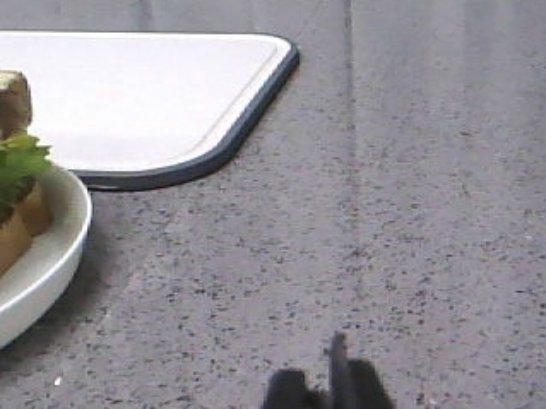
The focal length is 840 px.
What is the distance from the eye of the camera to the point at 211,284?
0.313 m

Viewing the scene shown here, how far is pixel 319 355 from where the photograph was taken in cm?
27.1

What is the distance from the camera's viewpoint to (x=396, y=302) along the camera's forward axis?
29.6cm

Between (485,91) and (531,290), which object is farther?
(485,91)

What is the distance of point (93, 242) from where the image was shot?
349mm

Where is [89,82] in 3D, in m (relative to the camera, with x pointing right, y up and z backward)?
(-0.111, 0.074, -0.520)

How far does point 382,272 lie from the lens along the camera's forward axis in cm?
31.4

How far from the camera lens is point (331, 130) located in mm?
444

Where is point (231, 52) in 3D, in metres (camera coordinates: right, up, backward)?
(-0.027, 0.102, -0.565)

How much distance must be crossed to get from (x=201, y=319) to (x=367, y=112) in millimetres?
211

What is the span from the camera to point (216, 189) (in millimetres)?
389

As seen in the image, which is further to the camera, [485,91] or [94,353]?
[485,91]

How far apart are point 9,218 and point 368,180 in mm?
157

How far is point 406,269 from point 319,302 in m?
0.038

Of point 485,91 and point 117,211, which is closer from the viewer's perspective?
point 117,211

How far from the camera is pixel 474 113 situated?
45.5cm

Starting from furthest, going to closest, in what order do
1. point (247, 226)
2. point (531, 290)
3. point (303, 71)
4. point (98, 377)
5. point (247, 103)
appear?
point (303, 71)
point (247, 103)
point (247, 226)
point (531, 290)
point (98, 377)

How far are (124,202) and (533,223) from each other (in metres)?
0.178

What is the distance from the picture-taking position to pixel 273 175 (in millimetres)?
399

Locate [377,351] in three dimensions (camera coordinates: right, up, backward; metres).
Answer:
(0.034, -0.047, -0.270)

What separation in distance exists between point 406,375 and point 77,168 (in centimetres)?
20.6

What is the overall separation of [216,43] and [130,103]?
123mm

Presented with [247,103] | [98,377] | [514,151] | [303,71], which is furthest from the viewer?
[303,71]
